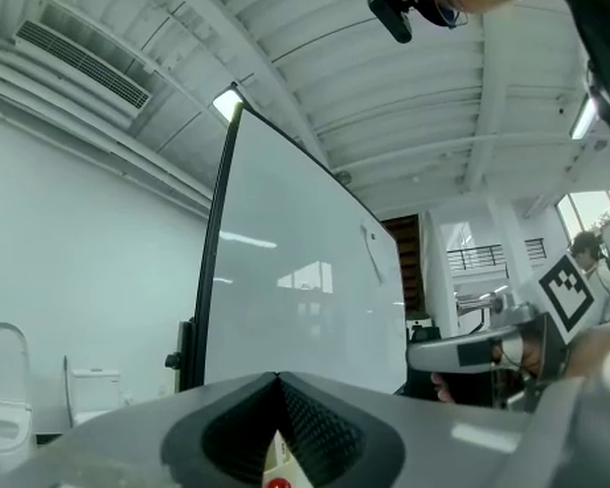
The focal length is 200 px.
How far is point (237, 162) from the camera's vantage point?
1.375 ft

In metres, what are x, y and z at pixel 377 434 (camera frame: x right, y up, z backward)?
(0.024, -0.054, -0.043)

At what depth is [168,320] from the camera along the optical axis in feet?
5.440

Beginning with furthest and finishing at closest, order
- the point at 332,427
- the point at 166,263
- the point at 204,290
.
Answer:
the point at 166,263 → the point at 204,290 → the point at 332,427

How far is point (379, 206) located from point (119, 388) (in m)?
3.558

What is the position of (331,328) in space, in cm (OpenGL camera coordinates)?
(7.8, -23.2, -52.4)

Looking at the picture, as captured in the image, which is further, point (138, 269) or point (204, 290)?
point (138, 269)

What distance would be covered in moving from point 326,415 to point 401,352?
119.0cm

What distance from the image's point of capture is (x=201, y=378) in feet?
0.756

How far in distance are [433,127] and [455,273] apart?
293.7cm

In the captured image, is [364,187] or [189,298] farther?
[364,187]

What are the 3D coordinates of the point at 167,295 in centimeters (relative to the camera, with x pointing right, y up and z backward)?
(-143.5, -52.4, -173.1)

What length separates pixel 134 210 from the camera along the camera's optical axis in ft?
5.430

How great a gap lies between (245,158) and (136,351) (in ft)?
6.740

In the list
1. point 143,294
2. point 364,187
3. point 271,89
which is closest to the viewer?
point 271,89

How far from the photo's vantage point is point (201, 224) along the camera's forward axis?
2.332 meters

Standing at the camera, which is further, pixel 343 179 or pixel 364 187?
pixel 364 187

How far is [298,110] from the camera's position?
4.993 ft

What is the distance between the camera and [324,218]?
64.7 cm

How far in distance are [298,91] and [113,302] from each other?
2.469 m

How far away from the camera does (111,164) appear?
1413mm

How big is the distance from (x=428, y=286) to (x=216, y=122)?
337.3cm

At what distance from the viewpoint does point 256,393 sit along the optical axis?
73 mm
